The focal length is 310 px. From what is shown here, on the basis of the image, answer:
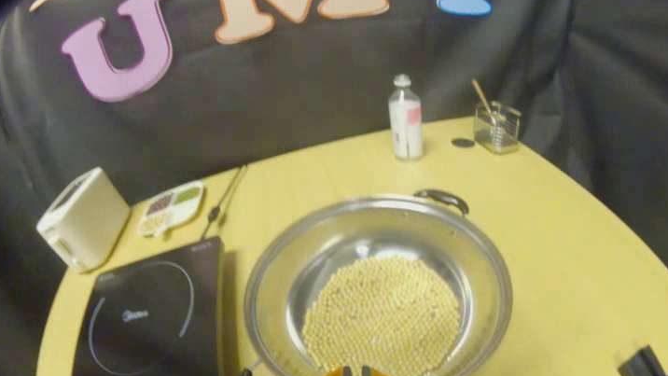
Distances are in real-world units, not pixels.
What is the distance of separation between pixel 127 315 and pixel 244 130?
1.710 ft

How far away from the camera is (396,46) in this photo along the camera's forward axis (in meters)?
0.622

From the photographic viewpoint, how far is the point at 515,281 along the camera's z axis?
1.046 ft

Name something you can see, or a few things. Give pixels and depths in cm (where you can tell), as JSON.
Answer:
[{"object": "small divided dish", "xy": [172, 208], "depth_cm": 60.6}, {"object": "wide steel pot", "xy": [381, 294], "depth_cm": 33.4}, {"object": "stick", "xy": [482, 96], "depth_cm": 60.1}, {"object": "black induction cooktop", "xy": [151, 341], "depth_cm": 27.4}, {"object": "bottle", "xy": [405, 118], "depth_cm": 55.4}, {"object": "white toaster", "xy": [83, 217]}]

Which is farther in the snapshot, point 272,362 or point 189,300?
point 189,300

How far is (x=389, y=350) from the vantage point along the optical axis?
0.880 feet

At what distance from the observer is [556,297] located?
0.280 meters

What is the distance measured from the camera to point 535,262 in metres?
0.336

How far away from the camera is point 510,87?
714 millimetres

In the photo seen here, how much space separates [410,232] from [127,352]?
0.417 m

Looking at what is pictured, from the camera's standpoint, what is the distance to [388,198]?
1.253 ft

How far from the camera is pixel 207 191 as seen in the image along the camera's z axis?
676mm

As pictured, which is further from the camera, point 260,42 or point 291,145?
point 291,145

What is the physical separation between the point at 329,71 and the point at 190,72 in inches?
12.14

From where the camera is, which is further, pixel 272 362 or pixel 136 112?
pixel 136 112

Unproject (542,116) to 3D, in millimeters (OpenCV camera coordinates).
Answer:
(654, -304, 778)

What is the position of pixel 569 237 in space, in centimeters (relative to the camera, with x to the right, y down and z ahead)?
(36.5, 6.6, 35.6)

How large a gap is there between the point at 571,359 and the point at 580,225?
0.267 m
